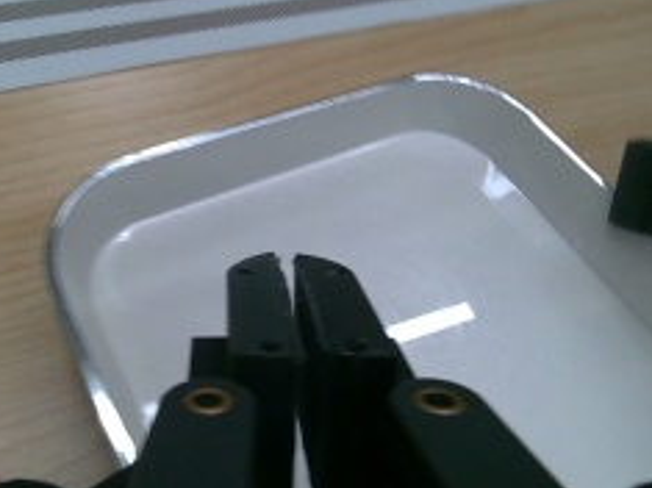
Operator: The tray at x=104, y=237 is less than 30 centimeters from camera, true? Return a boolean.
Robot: True
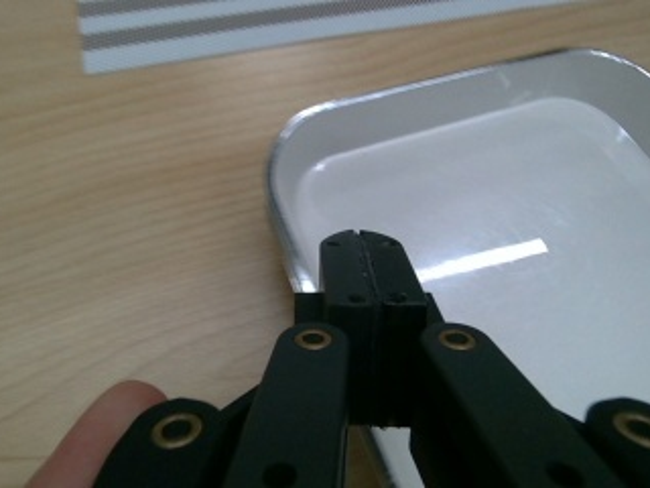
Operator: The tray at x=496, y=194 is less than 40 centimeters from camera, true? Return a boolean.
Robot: True
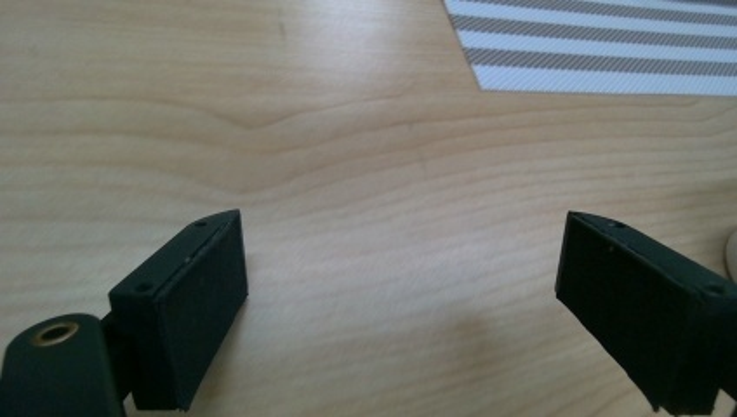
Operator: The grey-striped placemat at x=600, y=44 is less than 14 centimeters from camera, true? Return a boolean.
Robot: False
